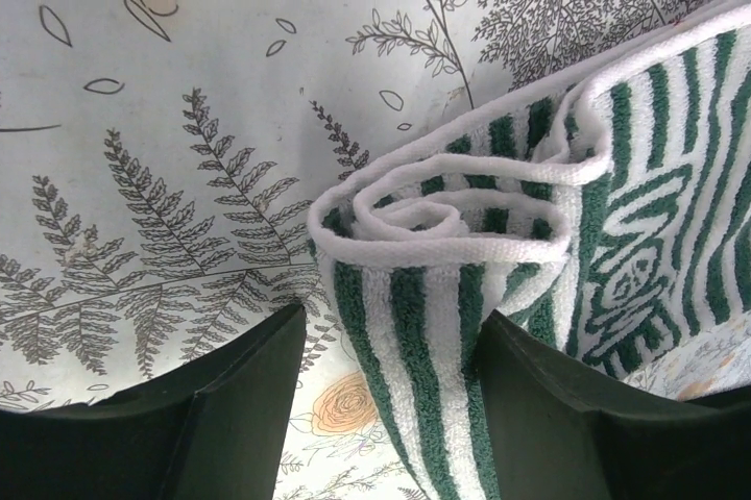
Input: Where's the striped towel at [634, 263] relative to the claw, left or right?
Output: Right.
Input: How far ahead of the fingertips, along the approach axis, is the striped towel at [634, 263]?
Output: 0.041 m.
